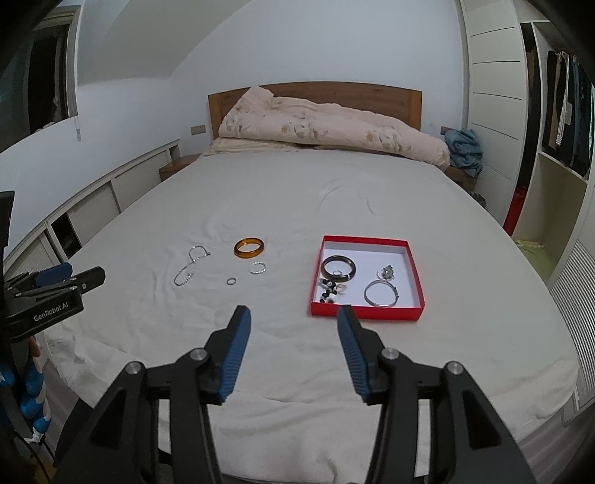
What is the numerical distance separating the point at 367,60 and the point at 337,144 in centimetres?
87.7

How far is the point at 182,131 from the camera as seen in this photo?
6.141ft

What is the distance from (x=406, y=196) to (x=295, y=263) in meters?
0.560

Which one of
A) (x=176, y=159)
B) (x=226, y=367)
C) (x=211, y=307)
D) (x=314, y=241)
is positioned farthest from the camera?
(x=176, y=159)

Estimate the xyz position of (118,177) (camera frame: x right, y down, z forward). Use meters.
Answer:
(-1.329, -0.554, 1.280)

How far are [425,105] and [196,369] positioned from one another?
214.9 centimetres

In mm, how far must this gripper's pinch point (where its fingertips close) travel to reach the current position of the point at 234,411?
238

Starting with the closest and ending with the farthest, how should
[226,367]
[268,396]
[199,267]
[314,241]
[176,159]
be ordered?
1. [226,367]
2. [268,396]
3. [199,267]
4. [314,241]
5. [176,159]

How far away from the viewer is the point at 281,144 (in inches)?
56.56

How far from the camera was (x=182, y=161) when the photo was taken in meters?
1.862

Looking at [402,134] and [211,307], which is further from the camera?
[402,134]

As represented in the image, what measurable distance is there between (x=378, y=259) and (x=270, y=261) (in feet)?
0.812

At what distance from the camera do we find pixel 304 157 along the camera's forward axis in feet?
4.137

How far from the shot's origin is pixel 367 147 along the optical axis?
1.303m

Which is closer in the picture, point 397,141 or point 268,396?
point 268,396

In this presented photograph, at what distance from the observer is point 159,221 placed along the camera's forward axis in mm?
730

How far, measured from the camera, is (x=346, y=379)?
290 mm

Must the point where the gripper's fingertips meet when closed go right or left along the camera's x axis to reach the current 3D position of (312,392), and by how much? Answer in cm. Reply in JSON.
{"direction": "right", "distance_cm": 2.5}

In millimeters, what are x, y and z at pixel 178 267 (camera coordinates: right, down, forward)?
(-287, 42, 514)

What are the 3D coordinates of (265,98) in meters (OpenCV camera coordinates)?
(-0.224, -1.199, 1.509)

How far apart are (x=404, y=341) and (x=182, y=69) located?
249.2 cm

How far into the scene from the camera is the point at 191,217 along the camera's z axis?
0.725 m

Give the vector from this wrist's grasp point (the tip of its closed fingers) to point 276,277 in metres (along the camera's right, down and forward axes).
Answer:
(-0.037, 0.019, 0.347)

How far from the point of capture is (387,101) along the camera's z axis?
4.693 ft

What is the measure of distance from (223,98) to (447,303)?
2.107m

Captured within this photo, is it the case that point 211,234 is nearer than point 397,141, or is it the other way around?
point 211,234

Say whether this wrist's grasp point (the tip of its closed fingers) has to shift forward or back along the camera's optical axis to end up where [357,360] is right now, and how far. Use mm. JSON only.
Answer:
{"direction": "back", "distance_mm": 49}
